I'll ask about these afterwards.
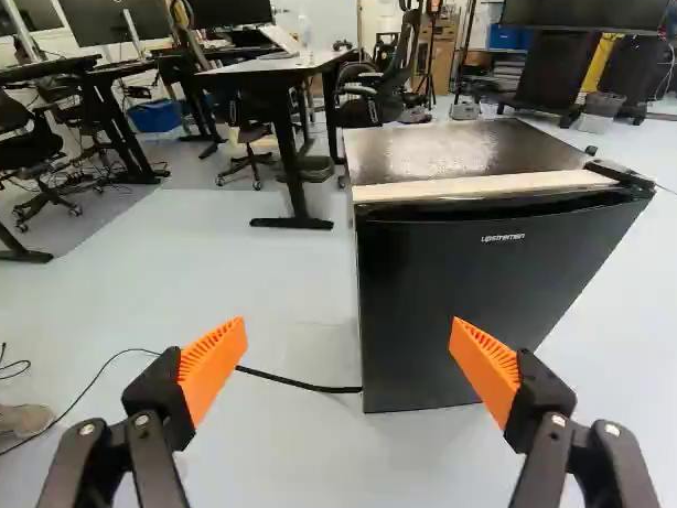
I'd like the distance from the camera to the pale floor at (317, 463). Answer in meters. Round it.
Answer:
0.8 m
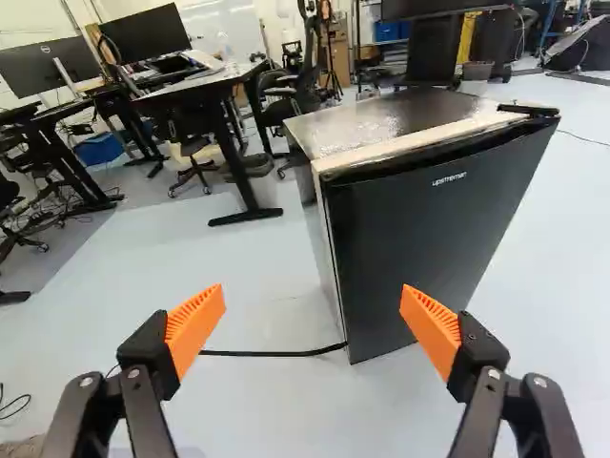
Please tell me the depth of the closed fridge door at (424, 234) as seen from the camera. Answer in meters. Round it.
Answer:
0.5 m
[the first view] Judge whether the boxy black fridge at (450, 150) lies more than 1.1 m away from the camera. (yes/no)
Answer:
No
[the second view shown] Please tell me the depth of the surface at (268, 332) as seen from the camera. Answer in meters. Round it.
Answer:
1.0 m
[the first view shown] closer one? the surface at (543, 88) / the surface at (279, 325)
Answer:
The surface at (279, 325)
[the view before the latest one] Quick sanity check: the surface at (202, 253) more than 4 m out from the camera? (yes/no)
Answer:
No
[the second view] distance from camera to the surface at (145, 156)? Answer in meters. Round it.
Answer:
3.4 m
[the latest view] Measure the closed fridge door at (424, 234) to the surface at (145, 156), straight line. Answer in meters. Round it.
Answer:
4.2 m
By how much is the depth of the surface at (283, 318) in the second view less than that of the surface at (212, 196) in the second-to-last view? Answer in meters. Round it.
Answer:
1.2 m
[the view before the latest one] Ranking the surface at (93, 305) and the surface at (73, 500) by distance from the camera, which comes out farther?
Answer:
The surface at (93, 305)
